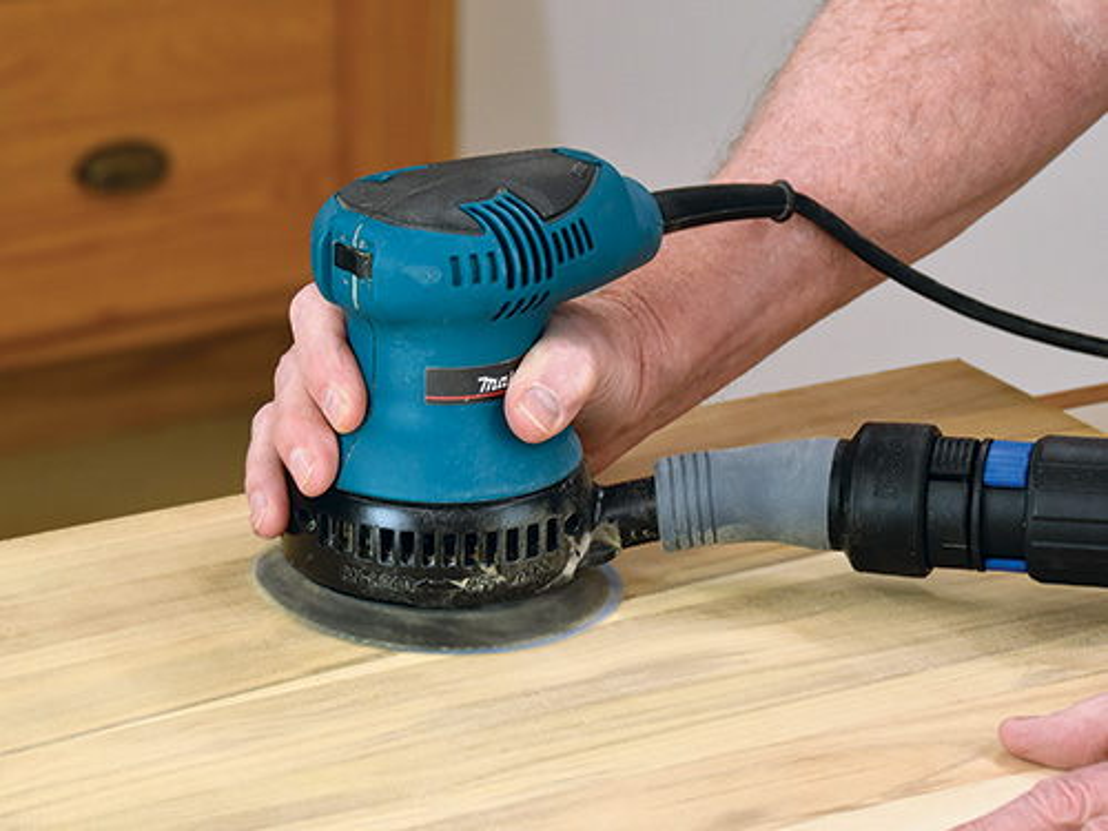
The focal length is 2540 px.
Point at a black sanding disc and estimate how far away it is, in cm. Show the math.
Location: (442, 623)
Edges: (264, 592), (606, 614)
Apparent size = sqrt((606 - 264)**2 + (614 - 592)**2) = 343 px
Physical size ~ 11.6 cm
Depth = focal length * physical size / apparent size = 2540 * 11.6 / 343 = 85.9 cm
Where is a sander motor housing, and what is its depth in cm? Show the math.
Location: (455, 371)
Edges: (415, 601), (504, 154)
Apparent size = sqrt((504 - 415)**2 + (601 - 154)**2) = 456 px
Physical size ~ 15.2 cm
Depth = focal length * physical size / apparent size = 2540 * 15.2 / 456 = 84.7 cm
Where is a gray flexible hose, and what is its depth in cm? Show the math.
Location: (745, 495)
Edges: (659, 506), (829, 486)
Apparent size = sqrt((829 - 659)**2 + (506 - 486)**2) = 171 px
Physical size ~ 5.9 cm
Depth = focal length * physical size / apparent size = 2540 * 5.9 / 171 = 87.6 cm
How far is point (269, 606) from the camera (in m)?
0.872
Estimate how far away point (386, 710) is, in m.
0.810
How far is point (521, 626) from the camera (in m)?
0.858
